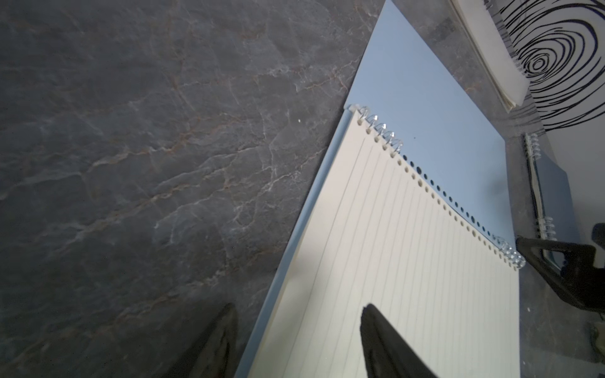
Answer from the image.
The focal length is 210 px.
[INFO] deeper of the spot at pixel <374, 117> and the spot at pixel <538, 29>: The spot at pixel <538, 29>
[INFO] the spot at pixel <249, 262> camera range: 0.107 m
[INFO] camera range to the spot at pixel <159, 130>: 0.100 m
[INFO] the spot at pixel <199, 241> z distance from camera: 0.098 m
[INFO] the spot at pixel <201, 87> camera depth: 0.114 m
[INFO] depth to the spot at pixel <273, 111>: 0.133 m
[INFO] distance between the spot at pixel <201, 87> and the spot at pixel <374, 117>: 0.130 m
